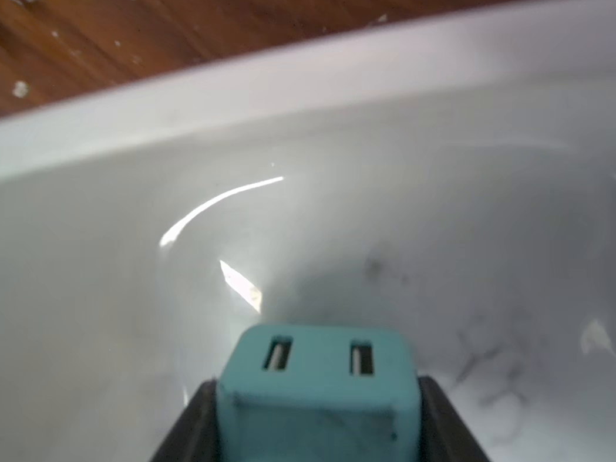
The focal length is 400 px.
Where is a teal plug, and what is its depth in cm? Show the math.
Location: (315, 388)
Edge pixels: (218, 427), (420, 427)
Span in the image = 420 − 218 = 202 px
True span ≈ 3.6 cm
Distance = focal length × true span ÷ span in the image = 400 × 3.6 ÷ 202 = 7.1 cm
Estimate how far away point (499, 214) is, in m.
0.10
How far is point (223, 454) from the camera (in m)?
0.07
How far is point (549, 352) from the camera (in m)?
0.10
